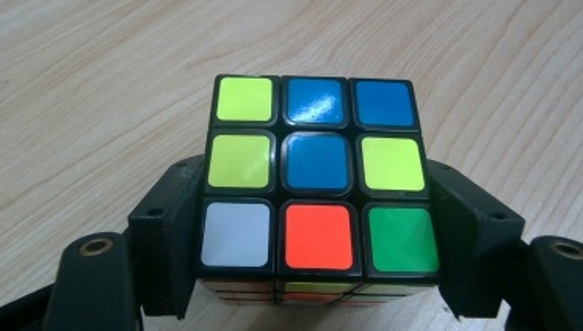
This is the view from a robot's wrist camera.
Q: depth from camera for the point at column 307, row 124
Answer in cm. Number only.
A: 9.3
Q: depth from camera for the point at column 566, row 145
Answer in cm. Number only.
A: 15.9
Q: depth from camera for the point at column 290, row 174
Answer in cm. Number only.
A: 8.7
Q: depth from camera for the point at column 522, row 283
Answer in cm. Number only.
A: 6.7
